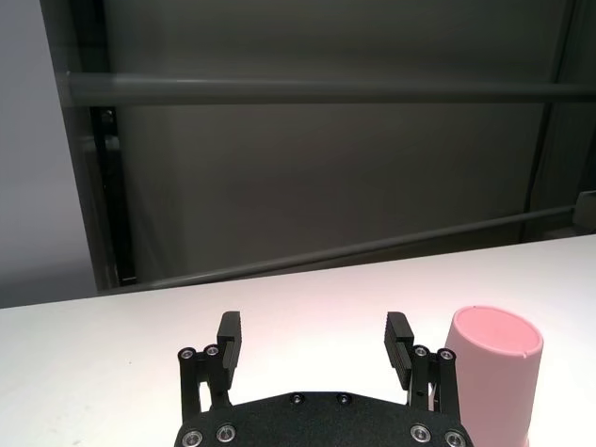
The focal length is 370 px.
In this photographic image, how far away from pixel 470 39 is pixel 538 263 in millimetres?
776

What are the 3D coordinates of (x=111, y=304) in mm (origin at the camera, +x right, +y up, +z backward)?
(-205, -89, -402)

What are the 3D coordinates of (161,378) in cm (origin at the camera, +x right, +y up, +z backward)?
(-11.2, -12.7, -30.0)

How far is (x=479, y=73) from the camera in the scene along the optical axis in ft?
3.541

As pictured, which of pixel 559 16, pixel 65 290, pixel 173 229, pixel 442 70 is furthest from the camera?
pixel 559 16

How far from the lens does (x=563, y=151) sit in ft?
4.313

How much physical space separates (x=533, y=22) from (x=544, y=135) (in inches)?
14.79

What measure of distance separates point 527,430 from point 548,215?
1.119 m

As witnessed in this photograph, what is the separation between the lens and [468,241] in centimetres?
125.9

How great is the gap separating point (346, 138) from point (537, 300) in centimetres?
63.5

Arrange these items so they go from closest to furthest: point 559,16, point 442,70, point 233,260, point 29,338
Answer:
point 29,338 → point 233,260 → point 442,70 → point 559,16

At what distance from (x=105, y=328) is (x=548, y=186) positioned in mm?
1509

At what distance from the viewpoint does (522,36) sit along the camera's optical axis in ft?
3.591

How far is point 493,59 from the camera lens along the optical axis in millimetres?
1083

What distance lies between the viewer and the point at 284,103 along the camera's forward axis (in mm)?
650

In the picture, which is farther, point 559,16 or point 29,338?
point 559,16

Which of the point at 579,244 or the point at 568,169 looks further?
the point at 568,169

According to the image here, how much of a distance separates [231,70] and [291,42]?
0.155m

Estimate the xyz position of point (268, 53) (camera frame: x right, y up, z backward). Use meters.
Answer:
(-0.065, 0.379, -0.816)

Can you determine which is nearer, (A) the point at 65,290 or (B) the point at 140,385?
(B) the point at 140,385

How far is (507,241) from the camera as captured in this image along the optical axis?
1365 mm

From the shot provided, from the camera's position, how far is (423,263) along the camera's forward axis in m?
0.514

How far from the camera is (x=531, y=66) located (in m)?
1.152
